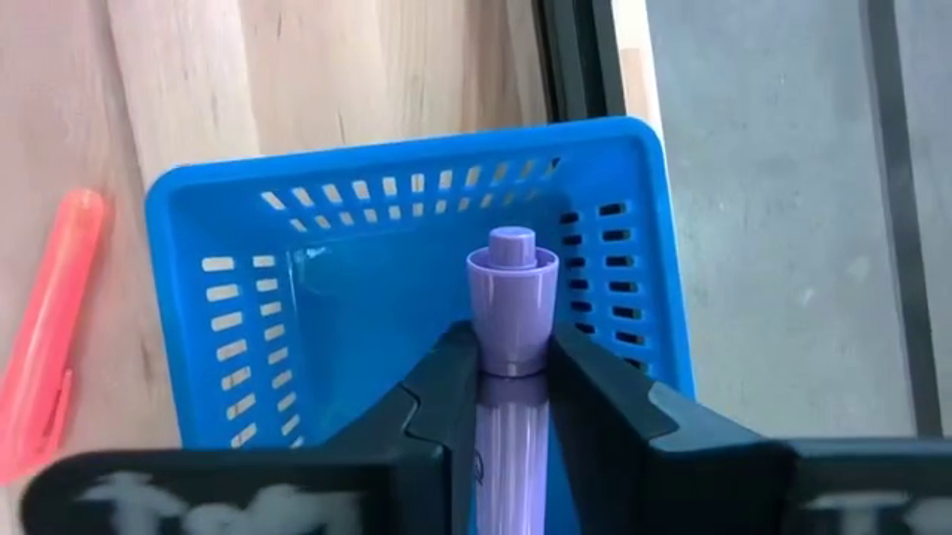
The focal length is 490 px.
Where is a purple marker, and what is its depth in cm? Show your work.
Pixel: (513, 268)
Endpoints: (513, 228), (513, 376)
Size in pixels = 376 - 228 = 148 px
Actual size ~ 2.9 cm
Depth = focal length * actual size / size in pixels = 490 * 2.9 / 148 = 9.6 cm
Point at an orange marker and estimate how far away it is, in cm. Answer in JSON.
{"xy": [37, 378], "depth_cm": 14.4}
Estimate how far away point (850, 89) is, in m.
0.77
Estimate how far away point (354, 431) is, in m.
0.06
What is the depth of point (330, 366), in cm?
15.8
